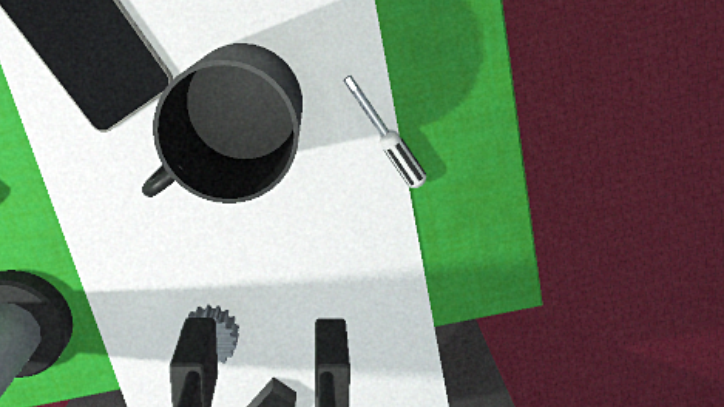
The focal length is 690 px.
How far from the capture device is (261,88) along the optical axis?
50.5 centimetres

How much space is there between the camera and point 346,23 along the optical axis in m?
0.498

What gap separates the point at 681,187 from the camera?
47.72 inches

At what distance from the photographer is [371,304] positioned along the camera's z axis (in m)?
0.570

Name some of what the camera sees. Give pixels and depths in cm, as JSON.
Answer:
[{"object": "phone", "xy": [74, 28], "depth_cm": 47.9}, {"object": "screwdriver", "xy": [391, 141], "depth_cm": 51.1}, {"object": "mug", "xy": [227, 125], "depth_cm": 51.2}]

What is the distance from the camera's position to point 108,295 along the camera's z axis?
1.818 feet

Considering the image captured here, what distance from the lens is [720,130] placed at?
1184mm

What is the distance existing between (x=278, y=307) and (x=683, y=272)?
94.6 cm

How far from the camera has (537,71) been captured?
113.5cm

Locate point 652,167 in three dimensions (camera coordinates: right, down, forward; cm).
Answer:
(48.6, -6.0, 119.7)

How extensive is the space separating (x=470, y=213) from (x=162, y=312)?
0.264m

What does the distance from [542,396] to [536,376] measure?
0.155ft

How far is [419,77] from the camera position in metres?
0.516

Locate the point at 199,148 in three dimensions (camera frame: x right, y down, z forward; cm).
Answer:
(-11.8, -4.0, 49.4)

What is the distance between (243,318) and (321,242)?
9.4 centimetres
